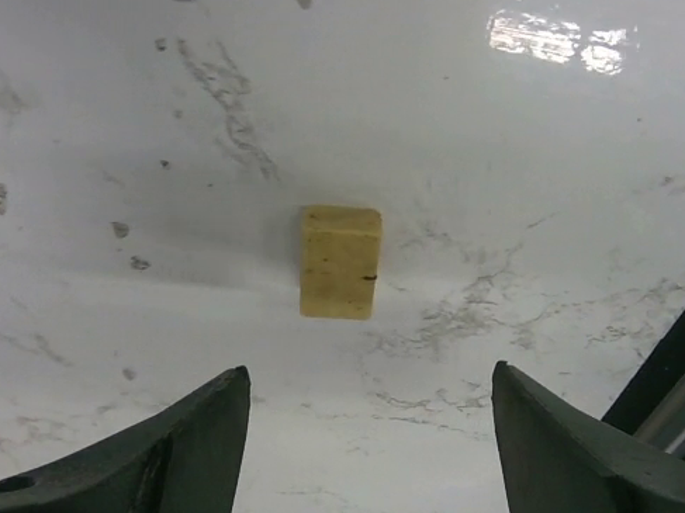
<question>Could a parallel gripper set to 4 cm close around the tiny tan block? Reply YES or NO.</question>
<answer>YES</answer>
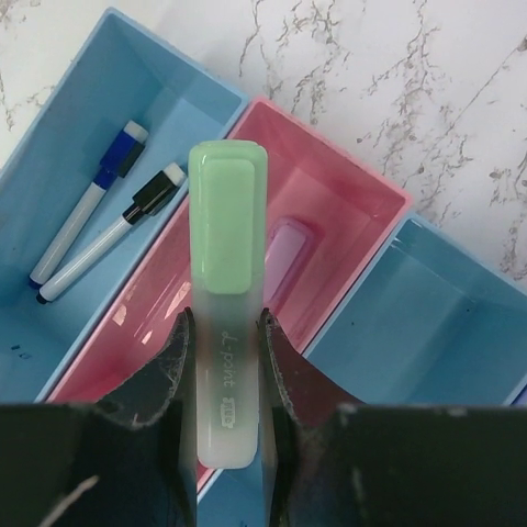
<question>Could a parallel gripper set to 3.5 cm close around the pale green highlighter? Reply YES or NO.</question>
<answer>YES</answer>
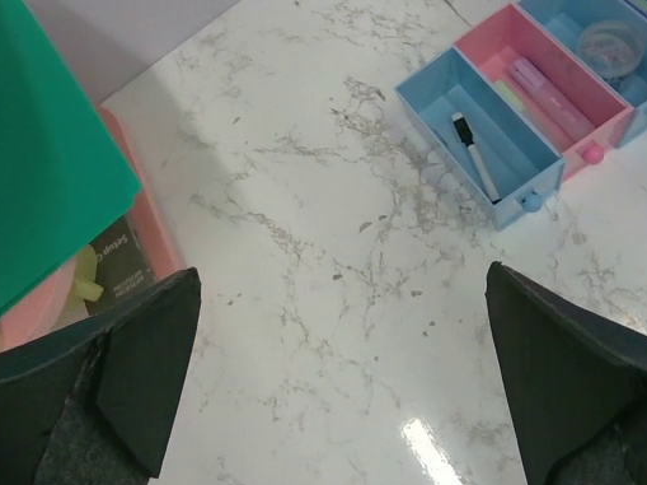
<question>Could a parallel gripper set to 18 cm close around the blue bin at (x=524, y=163)? Reply YES or NO.</question>
<answer>YES</answer>
